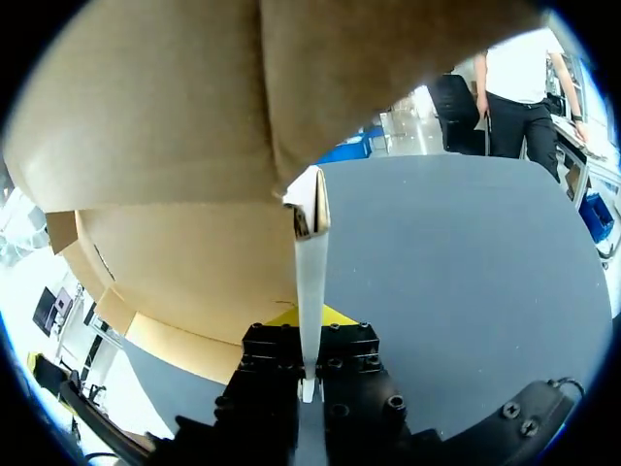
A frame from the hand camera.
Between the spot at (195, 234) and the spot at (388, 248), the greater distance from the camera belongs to the spot at (388, 248).
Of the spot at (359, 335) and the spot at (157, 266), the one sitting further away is the spot at (157, 266).
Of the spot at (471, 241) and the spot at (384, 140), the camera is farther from the spot at (384, 140).
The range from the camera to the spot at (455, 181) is 31.3 cm.
